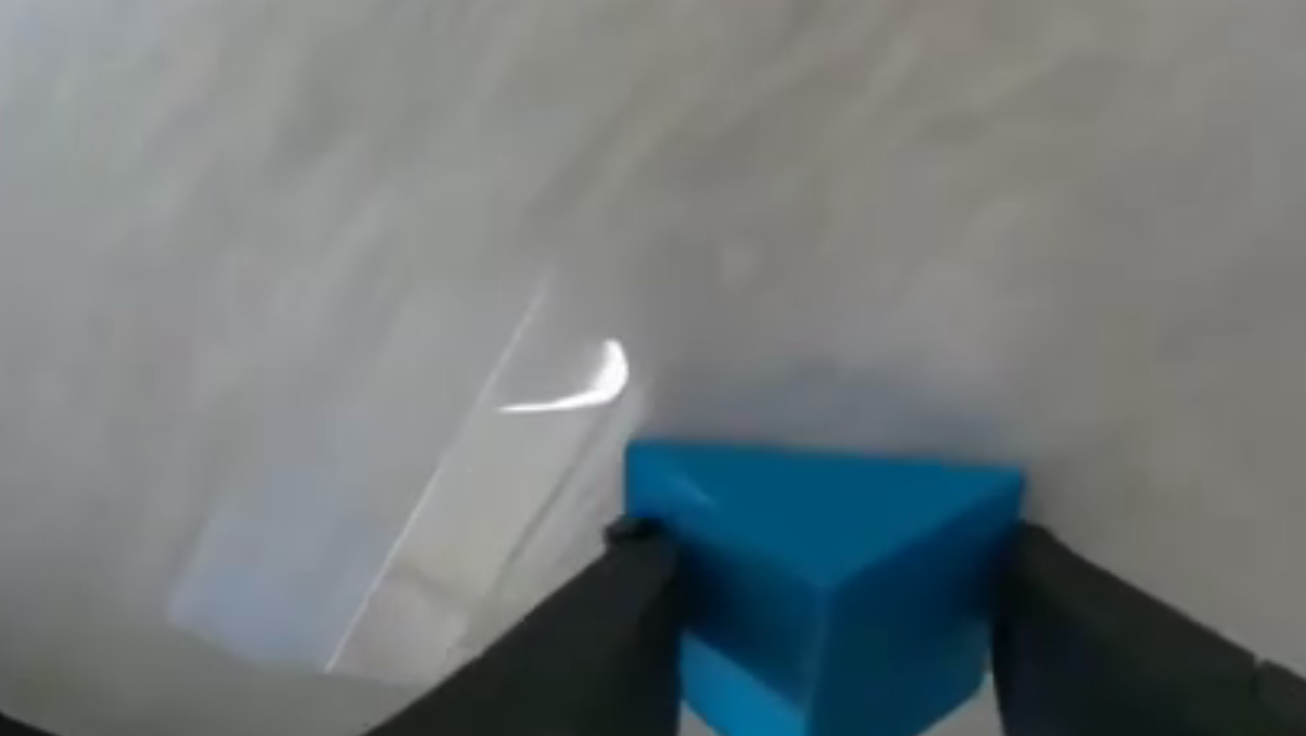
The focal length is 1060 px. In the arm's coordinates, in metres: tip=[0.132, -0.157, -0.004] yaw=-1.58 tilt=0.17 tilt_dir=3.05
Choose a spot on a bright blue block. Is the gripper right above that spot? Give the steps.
Bright blue block: at (845, 548)
Spot straight below the gripper: (839, 568)
Offset right in the image ≈ 0.000 m
Offset up in the image ≈ 0.011 m
Image right, in the arm's axes = (cos(yaw), sin(yaw)) = (cos(-1.58), sin(-1.58)) = (-0.009, -1.000)
Image up, in the arm's axes = (-sin(yaw), cos(yaw)) = (1.000, -0.009)
Move = offset right × image right + offset up × image up = 0.000 × (-0.009, -1.000) + 0.011 × (1.000, -0.009) = (0.011, 0.000) m
Goal = tip + move = (0.132, -0.157) + (0.011, 0.000) = (0.143, -0.157) m
Length of the move = √(0.011² + 0.000²) = 0.011 m
Lined up (within 0.02 m)? 0.011 < 0.02, so yes
